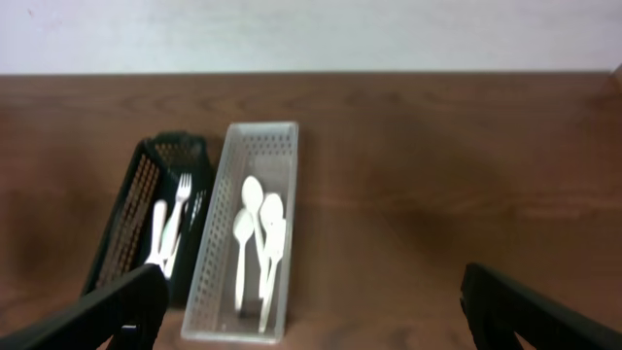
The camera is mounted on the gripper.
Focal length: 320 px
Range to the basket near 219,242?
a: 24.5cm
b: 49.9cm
b: 49.9cm
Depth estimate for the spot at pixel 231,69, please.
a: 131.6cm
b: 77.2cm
b: 77.2cm
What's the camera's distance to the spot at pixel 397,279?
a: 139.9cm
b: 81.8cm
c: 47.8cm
c: 47.8cm
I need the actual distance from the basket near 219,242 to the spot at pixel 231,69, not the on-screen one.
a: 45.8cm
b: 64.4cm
a: 45.8cm
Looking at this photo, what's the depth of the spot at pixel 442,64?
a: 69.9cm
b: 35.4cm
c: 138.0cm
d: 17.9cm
a: 69.9cm
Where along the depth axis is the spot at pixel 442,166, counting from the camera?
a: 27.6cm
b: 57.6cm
b: 57.6cm
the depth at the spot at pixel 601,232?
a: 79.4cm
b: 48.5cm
b: 48.5cm
